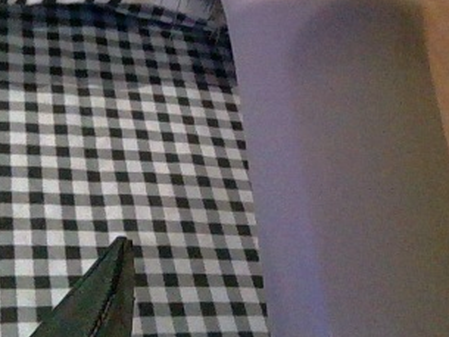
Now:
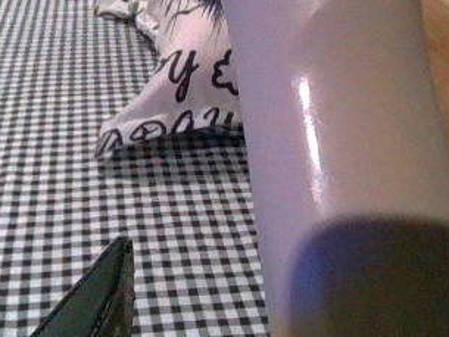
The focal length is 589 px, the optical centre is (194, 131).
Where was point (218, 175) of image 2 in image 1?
[86, 81]
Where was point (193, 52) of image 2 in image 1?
out of view
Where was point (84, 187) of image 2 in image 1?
out of view
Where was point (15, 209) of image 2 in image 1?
out of view
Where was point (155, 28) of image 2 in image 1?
out of view
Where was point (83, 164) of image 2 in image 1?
out of view
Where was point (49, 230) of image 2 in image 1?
out of view
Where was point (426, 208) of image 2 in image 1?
moved
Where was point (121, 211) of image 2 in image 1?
out of view
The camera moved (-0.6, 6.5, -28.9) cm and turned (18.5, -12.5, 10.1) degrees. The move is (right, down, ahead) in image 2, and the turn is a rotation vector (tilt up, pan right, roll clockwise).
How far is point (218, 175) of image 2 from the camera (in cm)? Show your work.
Same point in image 1: (86, 81)
Lens distortion: small
With the camera's turn undone = (86, 81) rotated by (-18.5, 12.5, -10.1) degrees = (225, 282)
Shift in y = 282 - 175 = 107 px
Pixels from centre = 282 - 131 = 151 px
Depth = (focal length * move down - pixels from centre * move ahead) / shift = (589 * 6.5 - 151 * (-28.9)) / 107 = (3828.5 - (-4363.9)) / 107 = 8192.4 / 107 = 76.6 cm
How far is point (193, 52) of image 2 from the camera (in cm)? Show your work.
Same point in image 1: out of view, so can't triangulate
Estimated depth ~ 75.7 cm
